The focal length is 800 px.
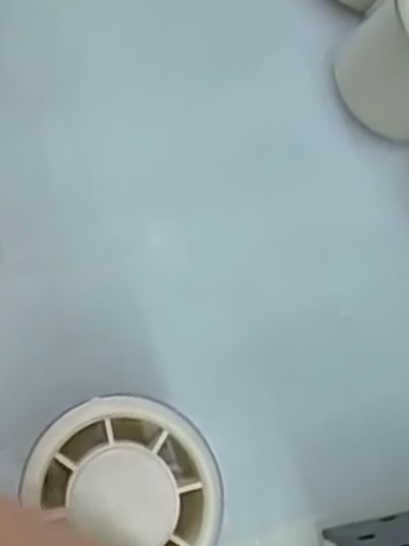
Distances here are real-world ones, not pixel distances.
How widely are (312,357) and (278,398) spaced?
2.1 centimetres

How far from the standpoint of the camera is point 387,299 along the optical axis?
0.320m

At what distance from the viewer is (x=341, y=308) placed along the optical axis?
319 millimetres

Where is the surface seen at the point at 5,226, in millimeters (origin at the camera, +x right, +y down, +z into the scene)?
(-77, -18, 301)

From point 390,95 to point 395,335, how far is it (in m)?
0.094

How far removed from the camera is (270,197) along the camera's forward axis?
1.057 ft

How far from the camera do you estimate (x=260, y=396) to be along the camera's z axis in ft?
1.016

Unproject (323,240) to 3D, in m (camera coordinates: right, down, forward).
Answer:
(0.046, -0.013, 0.321)

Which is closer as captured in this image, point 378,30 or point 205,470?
point 205,470

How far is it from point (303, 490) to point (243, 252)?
89 millimetres

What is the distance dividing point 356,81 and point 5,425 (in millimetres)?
191

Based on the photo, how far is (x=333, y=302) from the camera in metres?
0.319

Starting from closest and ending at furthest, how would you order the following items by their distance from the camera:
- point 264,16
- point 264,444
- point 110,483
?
point 110,483
point 264,444
point 264,16

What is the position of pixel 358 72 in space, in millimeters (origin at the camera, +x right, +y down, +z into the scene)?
(61, -81, 324)

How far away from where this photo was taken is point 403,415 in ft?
1.013

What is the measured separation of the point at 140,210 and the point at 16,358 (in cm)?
7.5

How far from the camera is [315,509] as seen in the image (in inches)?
11.71

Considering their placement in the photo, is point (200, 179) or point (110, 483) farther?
point (200, 179)

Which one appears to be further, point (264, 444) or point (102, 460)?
point (264, 444)

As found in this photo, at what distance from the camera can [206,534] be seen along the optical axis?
23.4cm

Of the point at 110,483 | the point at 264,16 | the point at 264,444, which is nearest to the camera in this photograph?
the point at 110,483

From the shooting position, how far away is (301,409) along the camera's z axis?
0.309m

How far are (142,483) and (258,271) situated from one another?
11.2cm
